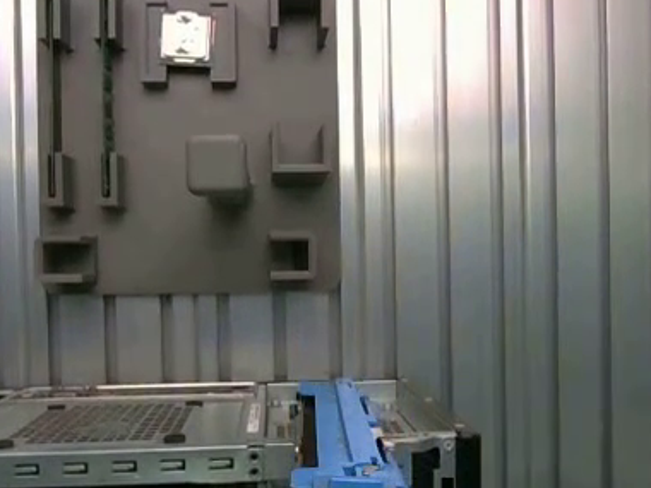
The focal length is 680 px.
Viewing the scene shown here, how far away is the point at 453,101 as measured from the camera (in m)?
0.493

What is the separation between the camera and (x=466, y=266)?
19.25 inches

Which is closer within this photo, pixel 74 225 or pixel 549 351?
pixel 74 225

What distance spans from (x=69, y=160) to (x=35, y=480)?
0.231 meters

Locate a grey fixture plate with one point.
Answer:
[191, 137]

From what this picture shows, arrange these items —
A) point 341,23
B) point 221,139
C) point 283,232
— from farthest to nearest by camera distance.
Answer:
point 341,23
point 283,232
point 221,139

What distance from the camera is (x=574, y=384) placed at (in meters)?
0.492

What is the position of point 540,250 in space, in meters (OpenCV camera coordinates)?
(0.155, 0.006, 0.493)

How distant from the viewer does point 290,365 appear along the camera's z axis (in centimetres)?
47.6

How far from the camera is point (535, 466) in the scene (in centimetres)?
48.7

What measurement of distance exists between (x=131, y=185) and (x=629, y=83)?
1.201ft

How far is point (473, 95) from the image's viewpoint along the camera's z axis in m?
0.495

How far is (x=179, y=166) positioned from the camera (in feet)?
1.536

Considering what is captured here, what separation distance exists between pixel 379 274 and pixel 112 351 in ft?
0.644

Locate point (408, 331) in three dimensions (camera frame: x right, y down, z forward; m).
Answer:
(0.059, 0.063, 0.484)

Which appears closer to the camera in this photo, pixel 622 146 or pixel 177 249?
pixel 177 249

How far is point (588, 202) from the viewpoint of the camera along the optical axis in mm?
498

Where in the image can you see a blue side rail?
(358, 487)

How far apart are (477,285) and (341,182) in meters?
0.122
